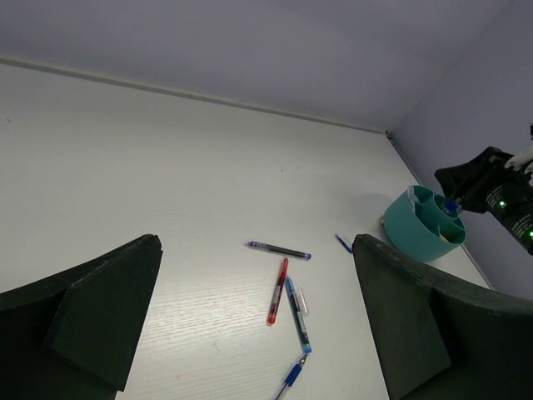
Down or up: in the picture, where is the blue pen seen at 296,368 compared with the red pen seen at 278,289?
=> Down.
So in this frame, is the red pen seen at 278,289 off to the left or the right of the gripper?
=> Right.
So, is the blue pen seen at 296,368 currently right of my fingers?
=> Yes.
